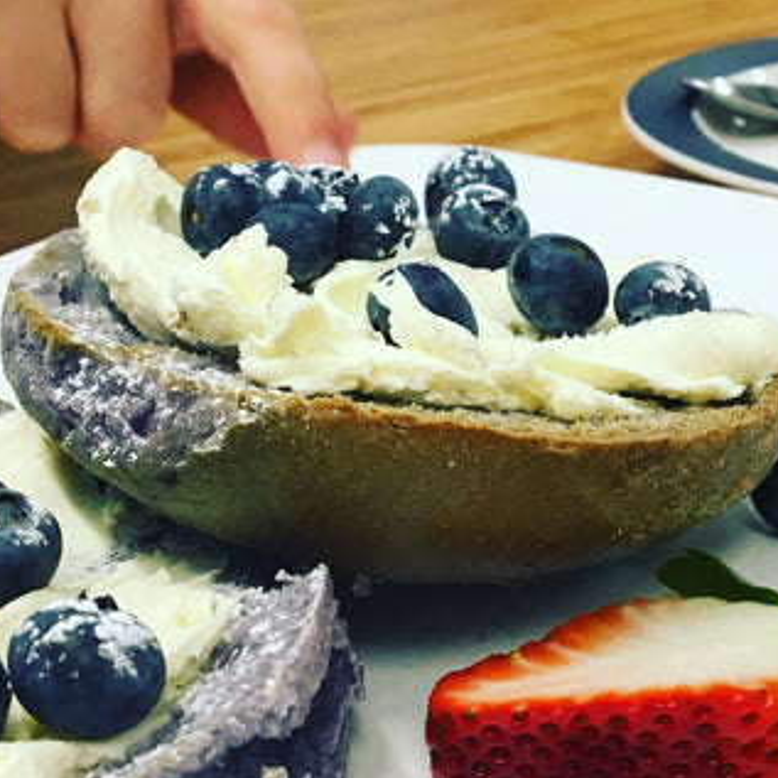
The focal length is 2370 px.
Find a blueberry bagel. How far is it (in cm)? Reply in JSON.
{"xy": [364, 403], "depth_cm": 28.2}
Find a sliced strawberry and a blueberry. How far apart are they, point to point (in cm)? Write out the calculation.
Sliced strawberry: at (663, 700), depth ≈ 26.6 cm
Blueberry: at (87, 668), depth ≈ 25.0 cm
Offset in the image plane ≈ 6.3 cm
Depth offset = 26.6 − 25.0 = 1.6 cm
Straight-line distance = √(offset in the image plane² + depth offset²) = √(6.3² + 1.6²) = 6.5 cm
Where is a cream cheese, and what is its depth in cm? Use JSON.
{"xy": [423, 347], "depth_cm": 28.9}
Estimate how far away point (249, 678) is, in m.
0.261
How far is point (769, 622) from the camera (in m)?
0.279
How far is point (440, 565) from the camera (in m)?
0.287
